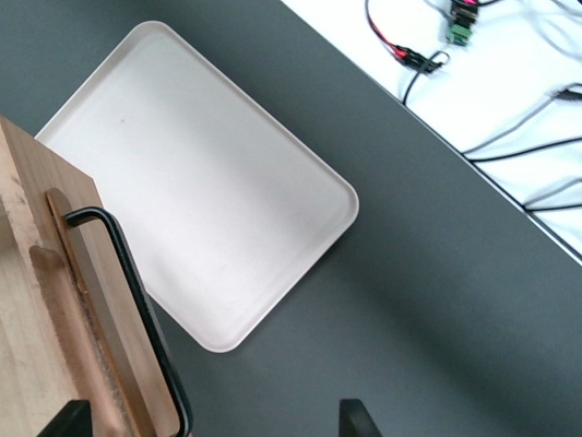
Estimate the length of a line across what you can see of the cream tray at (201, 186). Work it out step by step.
Physical size: about 38.4 cm
Opposite edges: (82, 84), (295, 283)
Size in pixels = sqrt((295 - 82)^2 + (283 - 84)^2) = 291 px
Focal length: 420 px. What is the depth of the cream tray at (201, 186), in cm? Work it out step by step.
Distance from the camera = focal length * physical size / size in pixels = 420 * 38.4 / 291 = 55.4 cm
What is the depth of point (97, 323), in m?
0.260
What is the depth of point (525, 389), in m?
0.496
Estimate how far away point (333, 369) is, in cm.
51.7
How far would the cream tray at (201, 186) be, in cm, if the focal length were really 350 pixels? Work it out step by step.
Distance from the camera = focal length * physical size / size in pixels = 350 * 38.4 / 291 = 46.2 cm
